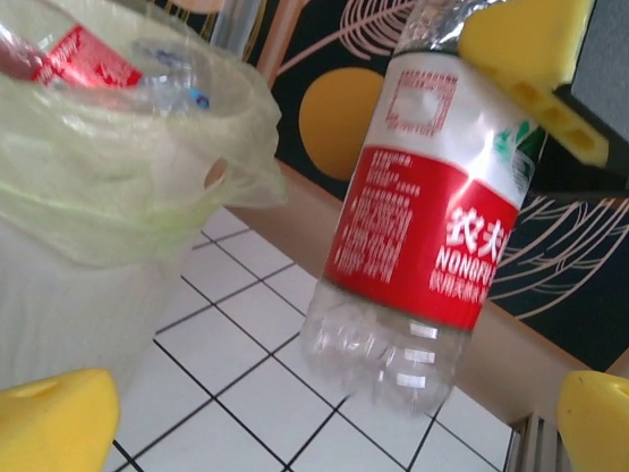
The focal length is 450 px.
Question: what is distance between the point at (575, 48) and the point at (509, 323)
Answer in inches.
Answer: Estimated: 23.6in.

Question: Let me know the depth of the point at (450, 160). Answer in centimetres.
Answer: Close to 14.6cm.

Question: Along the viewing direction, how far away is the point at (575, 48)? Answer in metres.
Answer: About 0.126m.

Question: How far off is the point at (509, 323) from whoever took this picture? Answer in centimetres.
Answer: About 65.4cm from the camera.

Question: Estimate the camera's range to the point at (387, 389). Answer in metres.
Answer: Roughly 0.160m.

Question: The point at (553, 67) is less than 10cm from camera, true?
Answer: No

